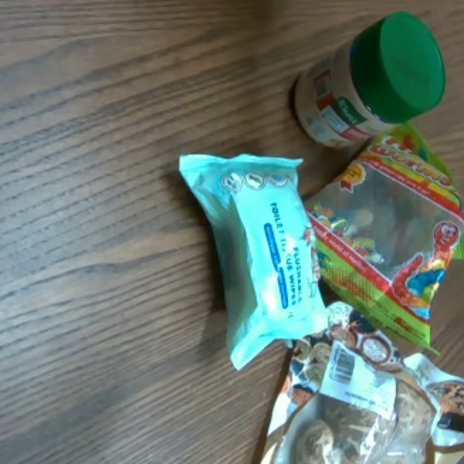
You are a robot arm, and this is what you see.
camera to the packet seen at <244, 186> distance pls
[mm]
Roughly 264 mm.

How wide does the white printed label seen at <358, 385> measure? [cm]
That'd be about 2.9 cm.

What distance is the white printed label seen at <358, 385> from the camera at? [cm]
Somewhere near 30.1 cm.

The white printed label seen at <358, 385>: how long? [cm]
It's about 4.6 cm long.

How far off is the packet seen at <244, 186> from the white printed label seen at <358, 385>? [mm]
About 150 mm.

